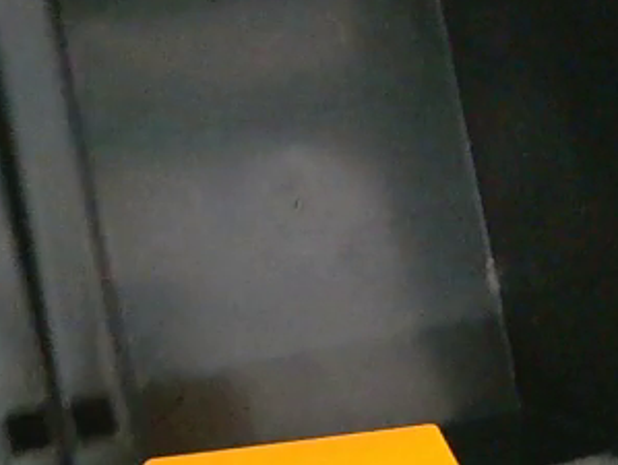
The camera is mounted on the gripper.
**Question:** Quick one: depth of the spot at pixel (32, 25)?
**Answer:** ~12.3 cm

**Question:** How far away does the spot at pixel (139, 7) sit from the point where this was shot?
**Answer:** ~20.2 cm

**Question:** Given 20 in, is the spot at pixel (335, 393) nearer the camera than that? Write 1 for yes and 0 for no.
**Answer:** 1

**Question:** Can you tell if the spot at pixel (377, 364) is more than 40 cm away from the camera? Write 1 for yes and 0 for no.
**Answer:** 0

